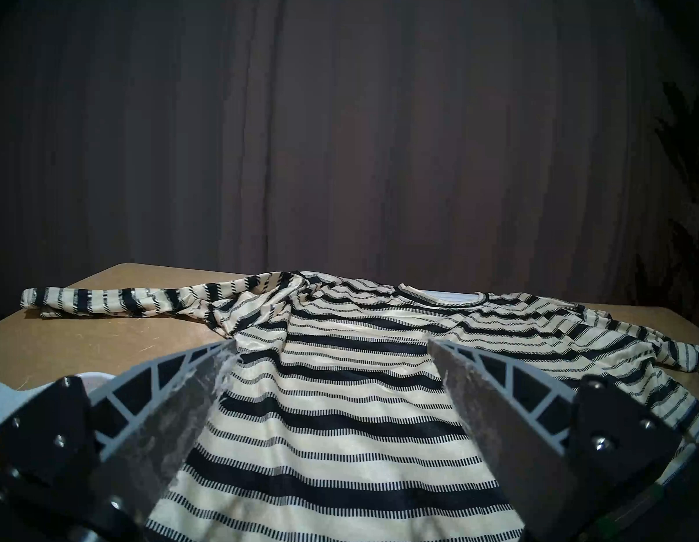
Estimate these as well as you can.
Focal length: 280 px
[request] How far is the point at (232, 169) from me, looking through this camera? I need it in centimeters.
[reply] 96.0 centimeters
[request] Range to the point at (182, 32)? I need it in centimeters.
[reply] 80.8 centimeters
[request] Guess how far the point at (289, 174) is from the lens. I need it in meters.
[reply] 0.989 meters
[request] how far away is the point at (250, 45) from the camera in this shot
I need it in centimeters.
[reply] 84.4 centimeters
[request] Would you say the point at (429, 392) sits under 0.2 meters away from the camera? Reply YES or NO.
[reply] NO
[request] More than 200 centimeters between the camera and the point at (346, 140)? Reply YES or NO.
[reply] NO
